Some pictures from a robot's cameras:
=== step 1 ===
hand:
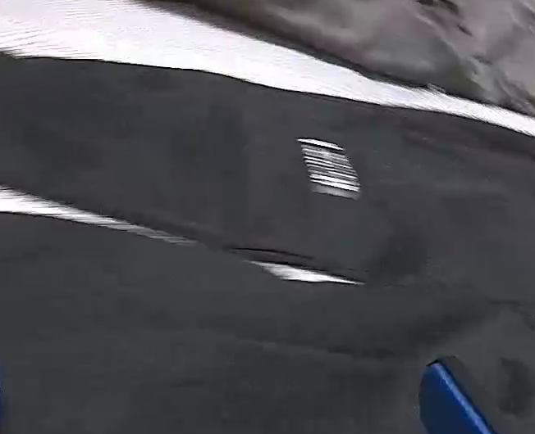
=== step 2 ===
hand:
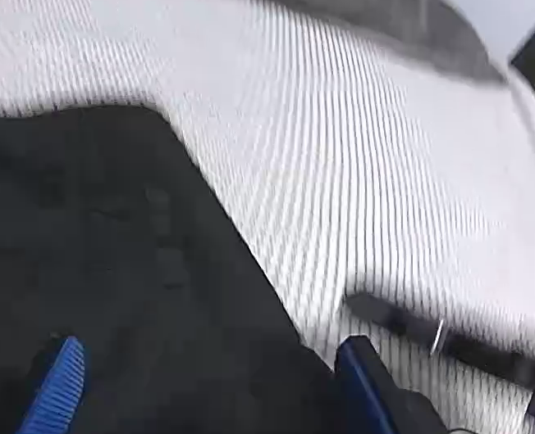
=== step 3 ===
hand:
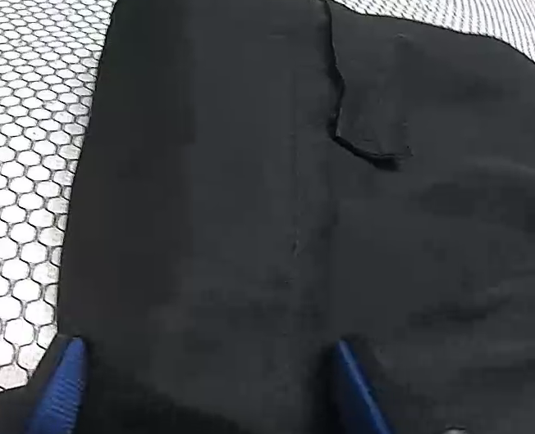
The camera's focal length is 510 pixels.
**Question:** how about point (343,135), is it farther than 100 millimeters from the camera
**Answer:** yes

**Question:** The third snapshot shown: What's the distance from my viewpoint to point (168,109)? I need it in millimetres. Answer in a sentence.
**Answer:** Point (168,109) appears at a camera distance of 169 millimeters.

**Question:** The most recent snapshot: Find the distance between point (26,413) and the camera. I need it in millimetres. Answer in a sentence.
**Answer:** The picture puts point (26,413) at a depth of 79 millimeters.

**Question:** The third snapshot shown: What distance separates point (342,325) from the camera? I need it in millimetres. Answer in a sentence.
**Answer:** The distance from the camera to point (342,325) is 138 millimeters.

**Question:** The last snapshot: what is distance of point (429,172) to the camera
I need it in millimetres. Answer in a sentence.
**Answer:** From the look of it, point (429,172) is 188 millimeters from the camera.

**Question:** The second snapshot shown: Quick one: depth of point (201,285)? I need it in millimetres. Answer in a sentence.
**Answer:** Relative to the camera, point (201,285) sits at a depth of 277 millimeters.

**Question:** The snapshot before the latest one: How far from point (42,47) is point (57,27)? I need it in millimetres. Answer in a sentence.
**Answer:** The distance from point (57,27) to point (42,47) is 35 millimeters.

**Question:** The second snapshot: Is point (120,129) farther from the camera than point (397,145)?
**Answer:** no

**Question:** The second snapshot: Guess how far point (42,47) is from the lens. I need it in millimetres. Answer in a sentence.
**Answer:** The estimated depth of point (42,47) from the camera is 368 millimeters.

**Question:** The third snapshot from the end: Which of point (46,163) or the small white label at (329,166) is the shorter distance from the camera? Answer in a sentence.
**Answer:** Point (46,163) and the small white label at (329,166) differ in depth, and the closer of them is point (46,163).

